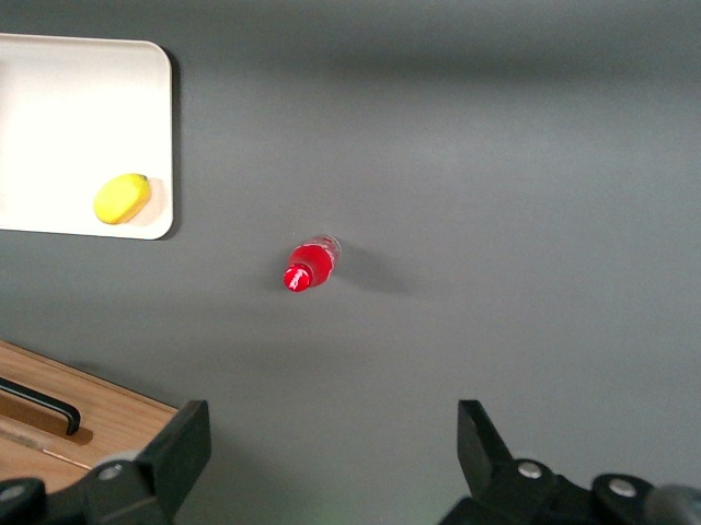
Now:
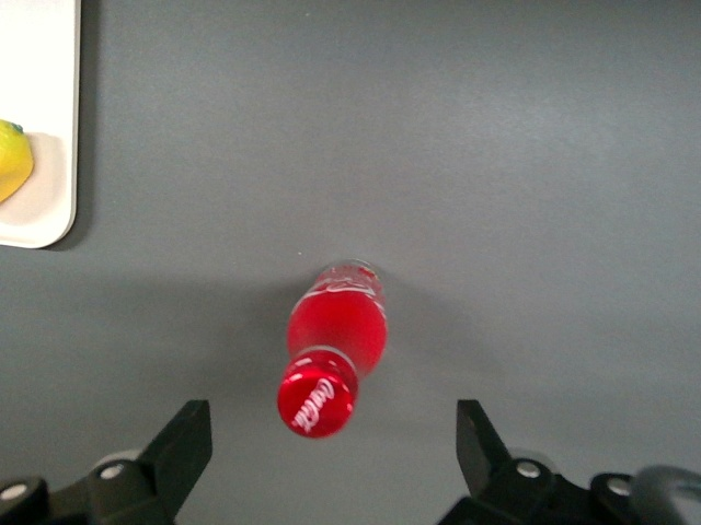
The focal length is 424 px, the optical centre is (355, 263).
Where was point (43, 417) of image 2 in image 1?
[158, 332]
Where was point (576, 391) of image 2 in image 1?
[450, 302]
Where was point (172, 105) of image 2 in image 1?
[221, 158]
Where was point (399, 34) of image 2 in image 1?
[339, 115]
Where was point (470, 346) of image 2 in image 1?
[389, 280]
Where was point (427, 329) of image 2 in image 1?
[365, 272]
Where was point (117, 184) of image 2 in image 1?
[194, 202]
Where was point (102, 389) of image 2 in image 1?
[190, 315]
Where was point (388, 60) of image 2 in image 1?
[334, 129]
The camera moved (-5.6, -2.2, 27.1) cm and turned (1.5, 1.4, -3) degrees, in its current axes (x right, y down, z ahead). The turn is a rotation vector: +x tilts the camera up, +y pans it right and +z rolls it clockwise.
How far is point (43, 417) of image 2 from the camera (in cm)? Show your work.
Match in image 1: (158, 332)
Lens distortion: small
With the camera's turn undone = (158, 332) rotated by (-1.5, -1.4, 3) degrees = (141, 333)
Shift in x = 141 - 43 = 98 px
Pixels from centre = 141 - 355 = -214 px
Depth = (focal length · move right - pixels from centre · move ahead) / shift = (424 · (-5.6) - (-214) · 27.1) / 98 = (-2374.4 - (-5799.4)) / 98 = 3425 / 98 = 34.9 cm
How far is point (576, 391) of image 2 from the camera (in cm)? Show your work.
Match in image 1: (450, 302)
Lens distortion: small
With the camera's turn undone = (450, 302) rotated by (-1.5, -1.4, 3) degrees = (437, 318)
Shift in x = 437 - 576 = -139 px
Pixels from centre = 437 - 355 = 82 px
Depth = (focal length · move right - pixels from centre · move ahead) / shift = (424 · (-5.6) - 82 · 27.1) / (-139) = (-2374.4 - 2222.2) / (-139) = -4596.6 / (-139) = 33.1 cm
